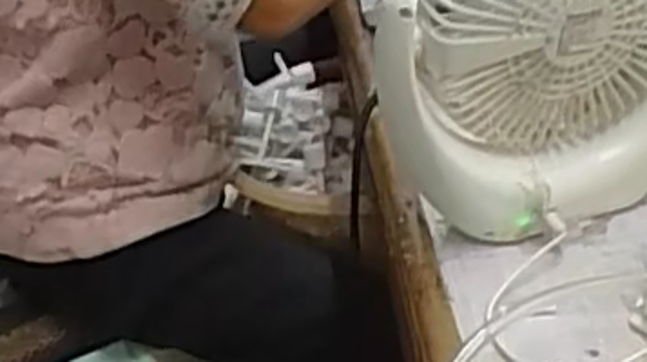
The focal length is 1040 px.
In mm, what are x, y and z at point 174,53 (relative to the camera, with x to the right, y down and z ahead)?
(-127, -110, 901)

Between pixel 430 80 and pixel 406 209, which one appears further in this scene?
pixel 406 209

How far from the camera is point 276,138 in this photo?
1.036 m

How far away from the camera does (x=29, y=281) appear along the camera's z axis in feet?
3.372

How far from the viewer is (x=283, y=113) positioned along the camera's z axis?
1.050 m

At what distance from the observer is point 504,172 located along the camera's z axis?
1.979 feet

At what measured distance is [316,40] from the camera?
1083mm

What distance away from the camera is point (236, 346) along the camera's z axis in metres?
0.976

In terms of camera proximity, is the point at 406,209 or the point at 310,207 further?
the point at 310,207

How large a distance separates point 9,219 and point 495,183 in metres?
0.512

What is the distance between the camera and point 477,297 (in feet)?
1.929

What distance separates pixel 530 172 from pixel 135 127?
43.2 centimetres

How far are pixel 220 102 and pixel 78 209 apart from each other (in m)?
0.155

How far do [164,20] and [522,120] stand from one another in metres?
0.380

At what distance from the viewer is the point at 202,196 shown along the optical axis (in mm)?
946

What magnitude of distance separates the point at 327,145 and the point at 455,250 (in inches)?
16.75

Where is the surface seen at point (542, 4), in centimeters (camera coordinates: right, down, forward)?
(11.4, -9.2, 53.3)

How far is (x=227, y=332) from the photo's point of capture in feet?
3.184

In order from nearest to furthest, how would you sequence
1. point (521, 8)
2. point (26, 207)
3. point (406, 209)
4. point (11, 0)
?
point (521, 8), point (406, 209), point (11, 0), point (26, 207)

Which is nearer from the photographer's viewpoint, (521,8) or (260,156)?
(521,8)

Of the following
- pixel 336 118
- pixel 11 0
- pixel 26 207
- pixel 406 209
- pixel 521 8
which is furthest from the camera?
pixel 336 118

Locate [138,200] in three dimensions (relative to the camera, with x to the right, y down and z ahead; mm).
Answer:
(-161, 16, 921)

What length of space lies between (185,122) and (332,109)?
0.166 meters
